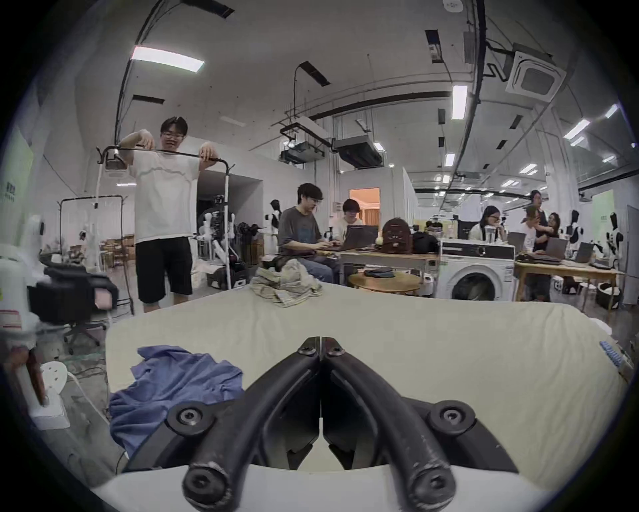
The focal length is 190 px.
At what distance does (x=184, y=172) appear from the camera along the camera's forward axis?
96.7 centimetres

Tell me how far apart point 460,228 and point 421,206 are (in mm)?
1932

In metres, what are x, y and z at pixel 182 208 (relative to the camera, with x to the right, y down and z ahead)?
(-0.895, -0.309, 1.001)

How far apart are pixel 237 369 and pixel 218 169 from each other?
4718mm

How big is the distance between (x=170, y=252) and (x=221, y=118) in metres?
5.714

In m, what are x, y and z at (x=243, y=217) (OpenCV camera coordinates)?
(-2.250, -1.129, 5.221)

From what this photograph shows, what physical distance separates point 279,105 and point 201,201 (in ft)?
13.118

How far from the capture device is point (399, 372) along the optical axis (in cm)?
36.6

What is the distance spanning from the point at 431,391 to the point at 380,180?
6.413 meters

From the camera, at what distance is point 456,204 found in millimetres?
6402

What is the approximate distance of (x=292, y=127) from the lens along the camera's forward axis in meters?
4.026

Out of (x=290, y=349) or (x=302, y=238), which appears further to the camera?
(x=302, y=238)

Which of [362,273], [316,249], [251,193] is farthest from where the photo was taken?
[251,193]

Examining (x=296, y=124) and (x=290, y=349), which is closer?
(x=290, y=349)

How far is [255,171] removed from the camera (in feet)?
15.271

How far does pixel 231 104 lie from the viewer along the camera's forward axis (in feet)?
13.971

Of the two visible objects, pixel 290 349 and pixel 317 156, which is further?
pixel 317 156

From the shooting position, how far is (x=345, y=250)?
5.057 ft

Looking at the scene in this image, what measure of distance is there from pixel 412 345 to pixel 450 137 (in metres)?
8.227

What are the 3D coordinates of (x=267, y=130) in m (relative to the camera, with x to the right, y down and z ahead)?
(-1.831, -4.429, 5.602)

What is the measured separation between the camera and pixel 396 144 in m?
6.385

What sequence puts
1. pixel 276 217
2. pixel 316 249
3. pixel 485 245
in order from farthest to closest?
pixel 276 217 > pixel 316 249 > pixel 485 245

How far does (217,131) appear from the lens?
4350 mm
